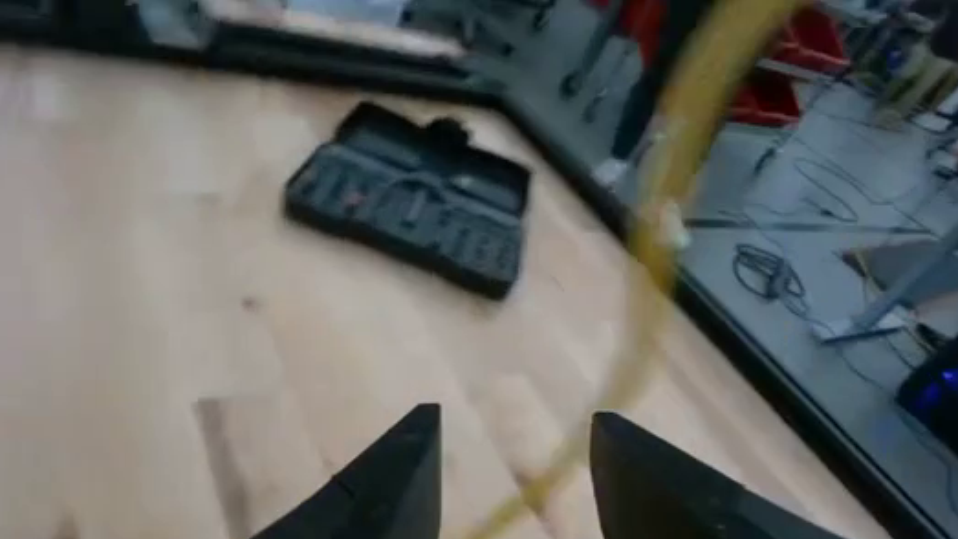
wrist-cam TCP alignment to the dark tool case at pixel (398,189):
left: 2.2 in, up: 0.1 in
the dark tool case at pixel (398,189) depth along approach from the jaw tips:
12.5 in
